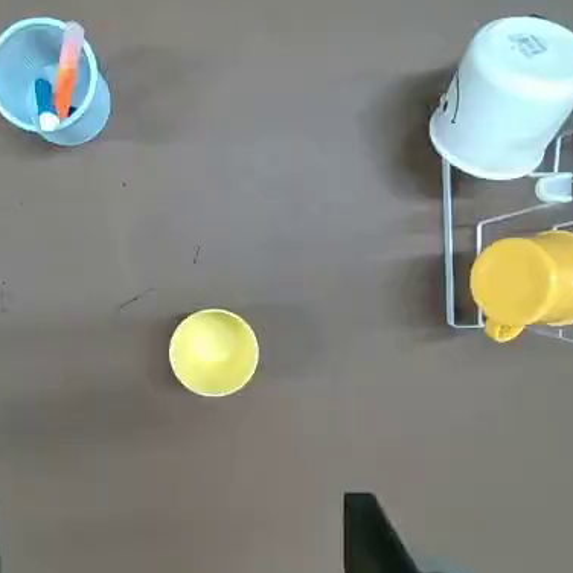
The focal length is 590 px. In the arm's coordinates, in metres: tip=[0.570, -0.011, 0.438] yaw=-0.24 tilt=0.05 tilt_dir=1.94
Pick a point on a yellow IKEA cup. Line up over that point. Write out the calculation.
Yellow IKEA cup: pixel (543, 279)
Spot straight below the gripper: (211, 316)
Error right in the image: about 0.239 m
Error up in the image: about 0.041 m
Image right, in the arm's axes = (cos(yaw), sin(yaw)) = (cos(-0.24), sin(-0.24)) = (0.971, -0.238)
Image up, in the arm's axes = (-sin(yaw), cos(yaw)) = (0.238, 0.971)
Move = error right * image right + error up * image up = 0.239 * (0.971, -0.238) + 0.041 * (0.238, 0.971) = (0.242, -0.017) m
Goal = tip + move = (0.570, -0.011) + (0.242, -0.017) = (0.812, -0.028) m
Distance to move = sqrt(0.242^2 + (-0.017)^2) = 0.243 m
Lined up to begin with (within 0.02 m)? 0.243 >= 0.02, so no
